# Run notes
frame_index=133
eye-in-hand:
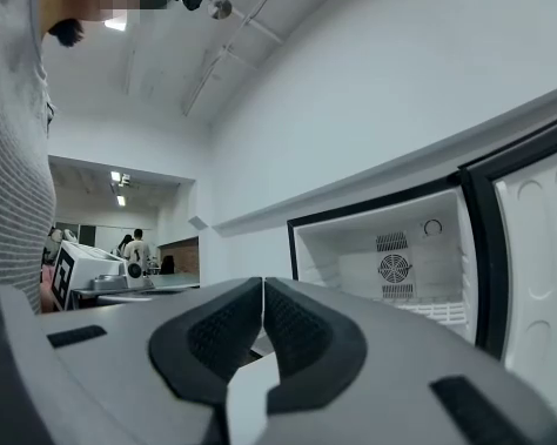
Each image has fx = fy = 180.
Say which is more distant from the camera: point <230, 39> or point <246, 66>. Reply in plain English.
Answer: Comparing how far point <230, 39> and point <246, 66> are from the camera, the farther is point <246, 66>.
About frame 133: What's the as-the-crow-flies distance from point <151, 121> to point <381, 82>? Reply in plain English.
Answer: A straight line from point <151, 121> to point <381, 82> would be 8.4 feet long.
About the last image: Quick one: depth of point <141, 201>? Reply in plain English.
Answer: Point <141, 201> has a depth from the camera of 14.2 feet.
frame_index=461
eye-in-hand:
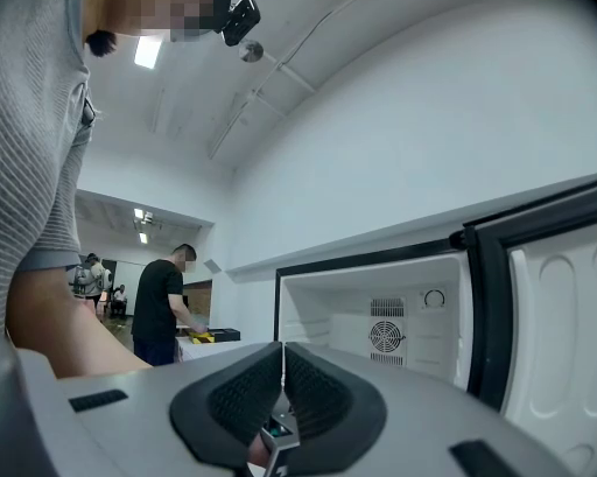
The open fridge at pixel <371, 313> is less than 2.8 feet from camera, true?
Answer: Yes
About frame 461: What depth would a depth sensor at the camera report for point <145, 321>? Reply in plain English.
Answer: The photo places point <145, 321> at a depth of 3.1 feet.
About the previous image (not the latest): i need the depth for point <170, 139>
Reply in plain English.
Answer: Point <170, 139> is at a depth of 6.4 feet.
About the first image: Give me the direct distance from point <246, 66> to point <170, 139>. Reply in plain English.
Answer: The real-world distance between point <246, 66> and point <170, 139> is approximately 4.4 feet.
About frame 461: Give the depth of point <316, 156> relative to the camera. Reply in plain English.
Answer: The camera's distance to point <316, 156> comes out to 4.3 feet.
